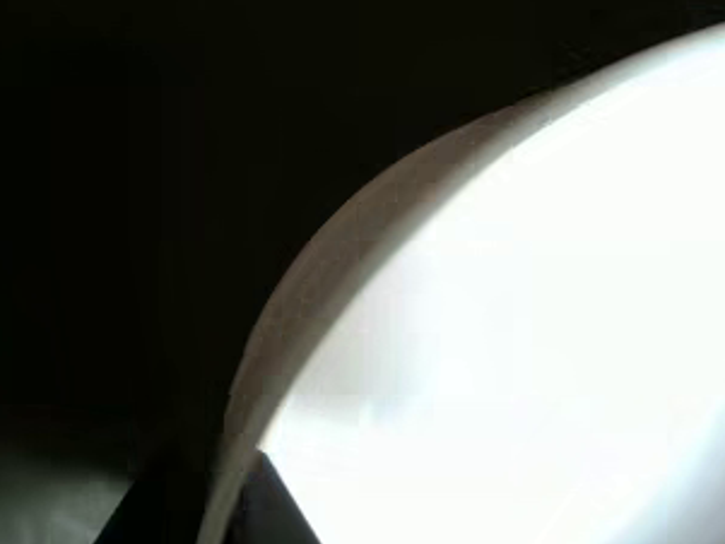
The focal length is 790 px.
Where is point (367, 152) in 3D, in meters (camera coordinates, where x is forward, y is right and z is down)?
(0.110, 0.000, -0.017)

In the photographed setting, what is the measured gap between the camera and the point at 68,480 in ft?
0.348

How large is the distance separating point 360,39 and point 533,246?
3.7 cm

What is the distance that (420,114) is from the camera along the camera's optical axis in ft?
0.367

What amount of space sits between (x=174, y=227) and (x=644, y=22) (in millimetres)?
75

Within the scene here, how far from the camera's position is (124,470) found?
4.28 inches

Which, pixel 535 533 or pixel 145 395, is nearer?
pixel 145 395

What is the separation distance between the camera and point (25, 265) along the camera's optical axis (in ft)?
0.316

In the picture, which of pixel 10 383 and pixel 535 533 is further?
pixel 535 533

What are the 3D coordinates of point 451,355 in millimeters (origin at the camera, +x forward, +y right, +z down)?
(116, 12, 12)

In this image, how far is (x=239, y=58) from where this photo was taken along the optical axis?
10.0 cm

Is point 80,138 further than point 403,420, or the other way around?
point 403,420

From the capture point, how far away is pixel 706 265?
123mm

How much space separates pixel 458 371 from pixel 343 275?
2.4 cm

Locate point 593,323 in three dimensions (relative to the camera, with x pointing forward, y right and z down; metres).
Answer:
(0.121, 0.032, 0.007)

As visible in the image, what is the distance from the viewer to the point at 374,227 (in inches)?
4.21

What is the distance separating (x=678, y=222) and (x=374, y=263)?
0.044 m

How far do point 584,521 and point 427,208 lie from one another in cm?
5.7

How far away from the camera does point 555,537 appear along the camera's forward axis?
0.129m

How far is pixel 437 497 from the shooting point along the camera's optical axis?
12.1cm

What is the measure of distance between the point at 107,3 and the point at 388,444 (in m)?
0.072
